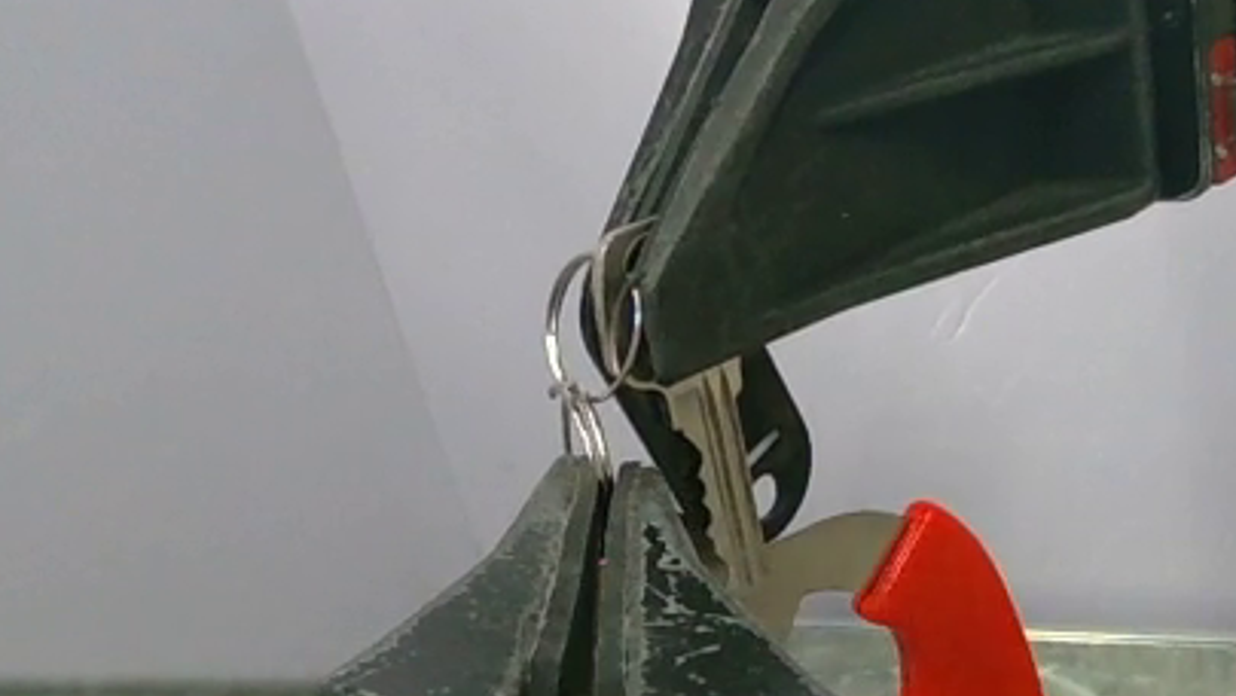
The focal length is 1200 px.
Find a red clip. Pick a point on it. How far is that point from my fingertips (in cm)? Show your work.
Where the fingertips would meet: at (672, 504), depth ~ 14.9 cm
Red clip: at (941, 596), depth ~ 17.2 cm
Forward = object depth - fingertip depth = 17.2 - 14.9 = 2.3 cm
Right of the fingertips ~ 3.9 cm
Down from the fingertips ~ 1.6 cm
Straight-line distance = sqrt(forward**2 + right**2 + down**2) = sqrt(2.3**2 + 3.9**2 + 1.6**2) = 4.8 cm
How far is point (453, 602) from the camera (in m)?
0.097
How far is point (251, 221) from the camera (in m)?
0.851
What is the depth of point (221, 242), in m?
0.830
